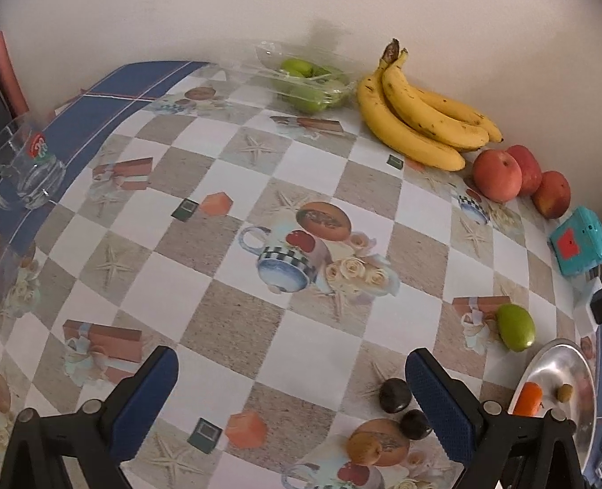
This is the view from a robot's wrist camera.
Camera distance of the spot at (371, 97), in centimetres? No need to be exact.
30cm

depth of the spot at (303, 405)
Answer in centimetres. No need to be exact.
17cm

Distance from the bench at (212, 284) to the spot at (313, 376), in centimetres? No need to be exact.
11cm

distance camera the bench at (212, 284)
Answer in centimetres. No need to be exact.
21cm

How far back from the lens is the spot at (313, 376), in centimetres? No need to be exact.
19cm

